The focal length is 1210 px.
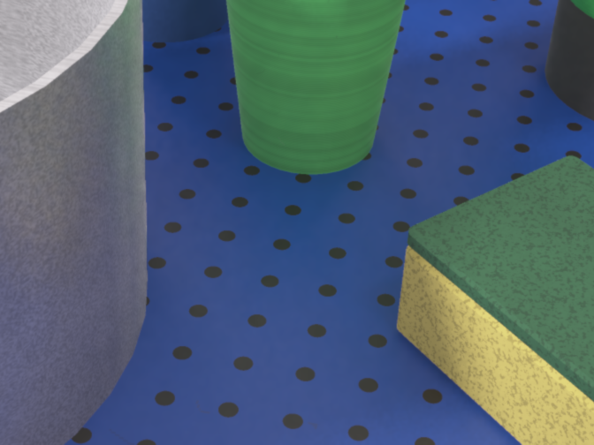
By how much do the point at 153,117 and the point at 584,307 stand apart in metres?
0.195

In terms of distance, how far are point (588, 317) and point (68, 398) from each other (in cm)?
13.9

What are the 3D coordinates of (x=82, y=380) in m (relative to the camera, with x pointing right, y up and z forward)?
(-0.058, -0.043, 0.326)

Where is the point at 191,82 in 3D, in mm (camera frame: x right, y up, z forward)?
(-41, 55, 474)

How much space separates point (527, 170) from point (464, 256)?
0.110 metres

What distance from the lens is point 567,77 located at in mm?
465

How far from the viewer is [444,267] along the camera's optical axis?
1.102 feet

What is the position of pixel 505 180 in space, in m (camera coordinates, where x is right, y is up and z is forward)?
(0.074, 0.015, 0.432)

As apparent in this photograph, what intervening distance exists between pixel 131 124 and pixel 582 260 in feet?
0.423

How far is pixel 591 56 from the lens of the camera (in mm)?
450

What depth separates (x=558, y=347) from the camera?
31.0 cm

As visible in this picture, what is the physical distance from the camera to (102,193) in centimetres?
30.1

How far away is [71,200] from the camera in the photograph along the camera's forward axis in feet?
0.942

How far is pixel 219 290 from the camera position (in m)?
0.381

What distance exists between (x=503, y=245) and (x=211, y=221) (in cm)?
11.0

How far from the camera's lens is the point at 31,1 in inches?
15.51

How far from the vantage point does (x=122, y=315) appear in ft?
1.115

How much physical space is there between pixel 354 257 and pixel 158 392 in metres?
0.085
